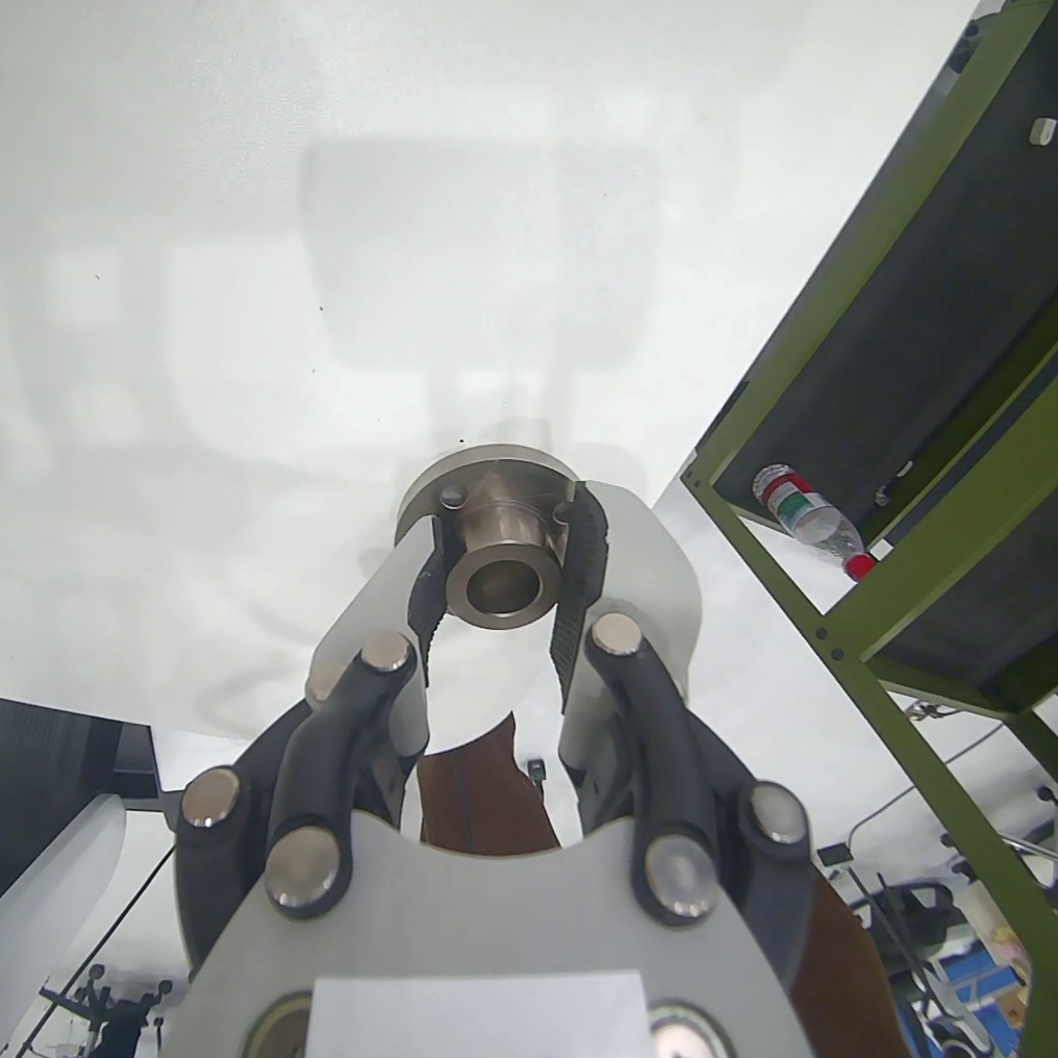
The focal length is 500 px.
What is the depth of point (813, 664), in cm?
124.0
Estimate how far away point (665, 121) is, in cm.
8.6
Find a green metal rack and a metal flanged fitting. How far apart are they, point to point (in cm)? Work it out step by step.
Green metal rack: at (1026, 456), depth ~ 35.5 cm
Metal flanged fitting: at (498, 499), depth ~ 11.8 cm
Gap across the image ~ 42.0 cm
Depth gap = 35.5 - 11.8 = 23.7 cm
Total distance = sqrt(gap across the image**2 + depth gap**2) = sqrt(42.0**2 + 23.7**2) = 48.2 cm
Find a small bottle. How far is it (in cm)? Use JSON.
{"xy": [808, 518], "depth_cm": 65.0}
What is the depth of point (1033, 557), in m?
0.451
